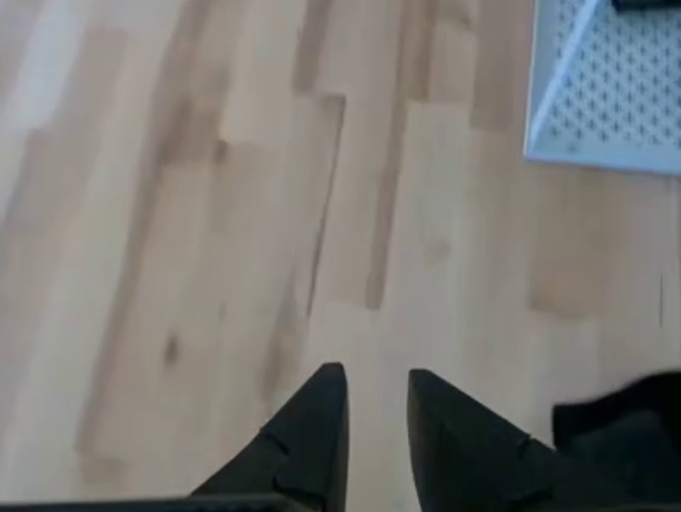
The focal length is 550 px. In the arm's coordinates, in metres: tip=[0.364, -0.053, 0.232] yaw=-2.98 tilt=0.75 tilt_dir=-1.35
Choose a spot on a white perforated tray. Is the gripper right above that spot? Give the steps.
White perforated tray: at (637, 111)
Spot straight below the gripper: (373, 479)
Gap right in the picture ≈ 0.184 m
Gap up in the picture ≈ 0.230 m
Picture right, in the arm's axes = (cos(yaw), sin(yaw)) = (cos(-2.98), sin(-2.98)) = (-0.987, -0.161)
Picture up, in the arm's axes = (-sin(yaw), cos(yaw)) = (0.161, -0.987)
Move = gap right · picture right + gap up · picture up = 0.184 · (-0.987, -0.161) + 0.230 · (0.161, -0.987) = (-0.145, -0.257) m
Target = tip + move = (0.364, -0.053) + (-0.145, -0.257) = (0.219, -0.310) m
Distance to move = √((-0.145)² + (-0.257)²) = 0.295 m
Lined up (within 0.02 m)? 0.295 ≥ 0.02, so no
